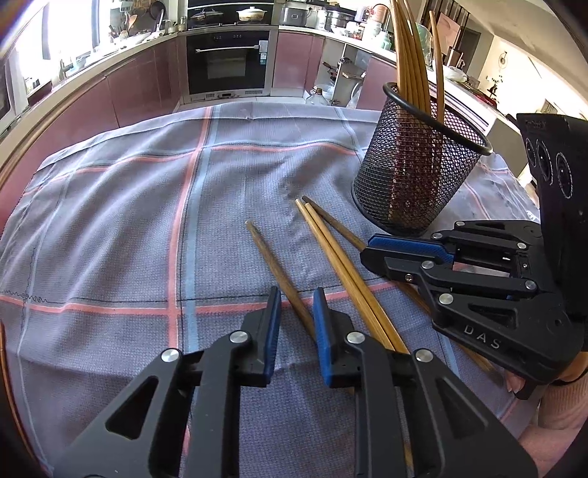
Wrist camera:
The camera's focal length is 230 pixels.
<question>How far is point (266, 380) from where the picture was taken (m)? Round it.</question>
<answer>I'd estimate 0.07 m.</answer>
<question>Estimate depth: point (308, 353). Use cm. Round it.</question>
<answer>Looks like 11 cm.</answer>
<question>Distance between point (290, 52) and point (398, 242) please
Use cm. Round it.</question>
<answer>Around 230 cm, point to point.</answer>
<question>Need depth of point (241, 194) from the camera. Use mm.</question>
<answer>Roughly 166 mm from the viewpoint.</answer>
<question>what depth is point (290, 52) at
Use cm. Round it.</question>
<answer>161 cm, roughly.</answer>
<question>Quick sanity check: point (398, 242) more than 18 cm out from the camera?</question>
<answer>No</answer>
